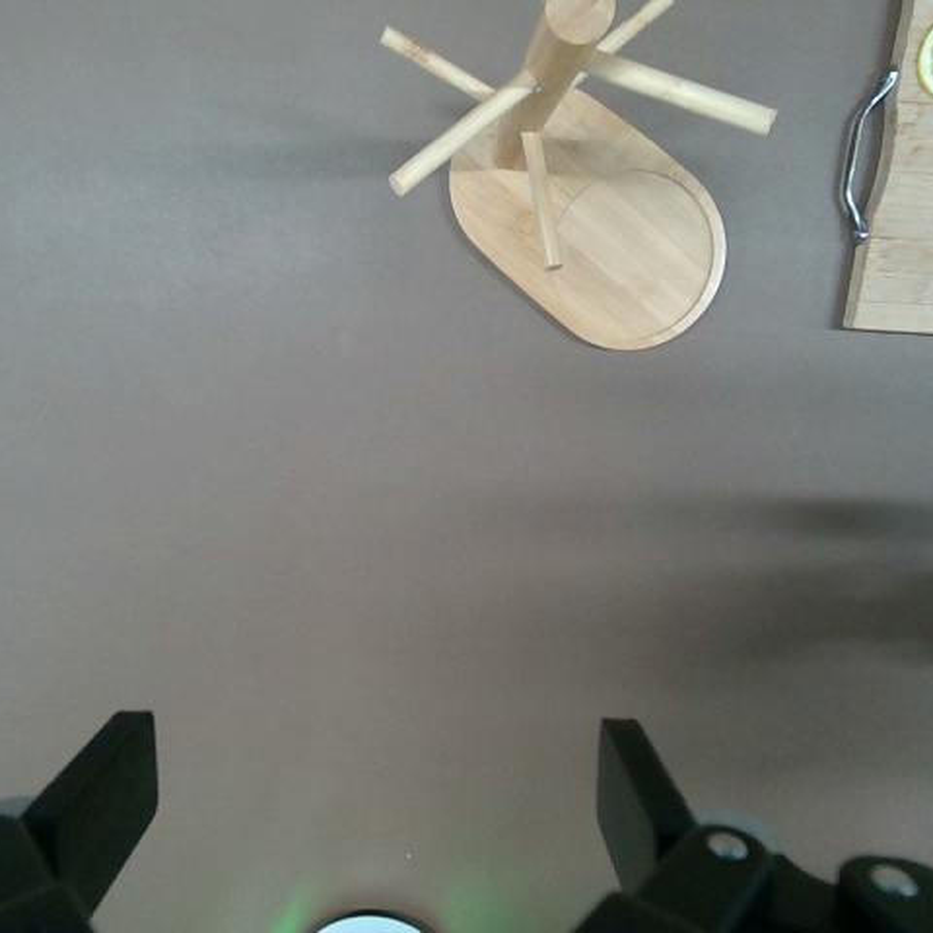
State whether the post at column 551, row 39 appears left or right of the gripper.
Right.
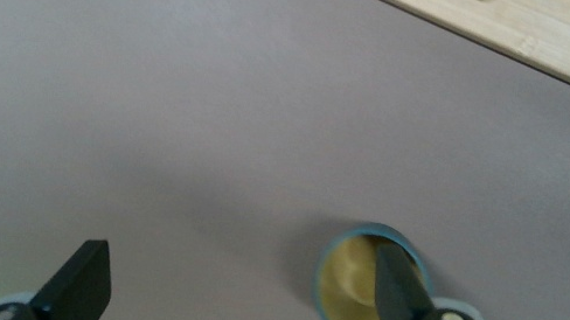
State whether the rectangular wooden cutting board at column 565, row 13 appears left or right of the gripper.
Right.
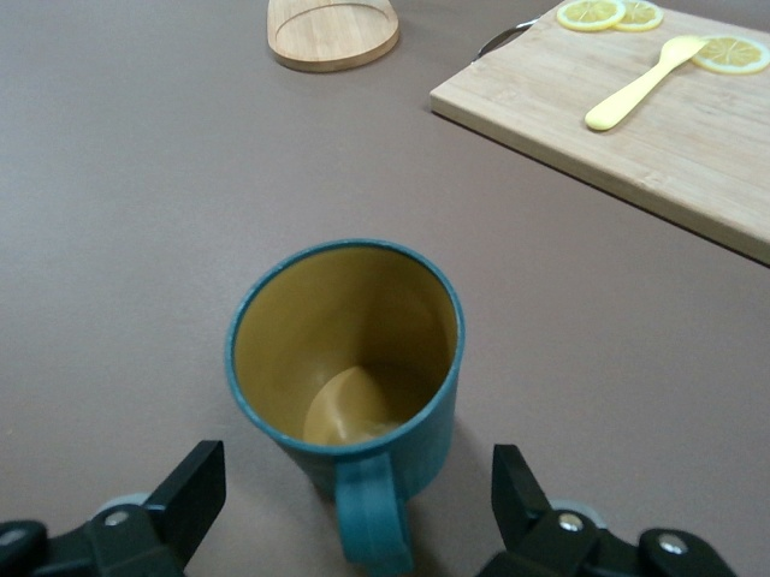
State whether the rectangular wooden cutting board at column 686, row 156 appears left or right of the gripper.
Right.
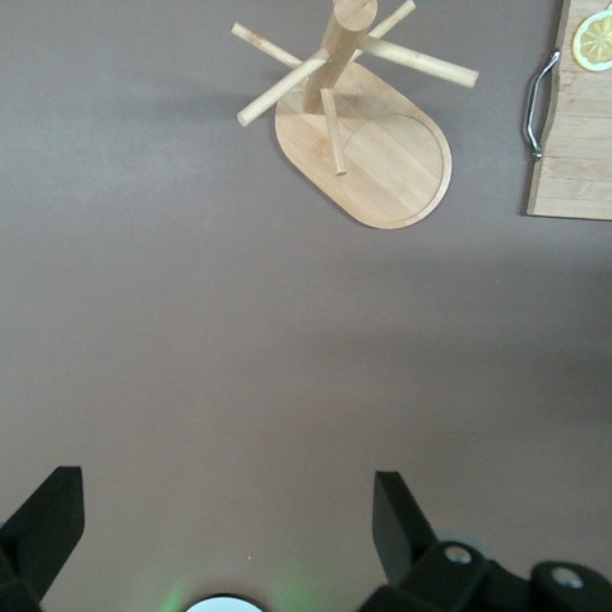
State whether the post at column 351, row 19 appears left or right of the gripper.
Right.
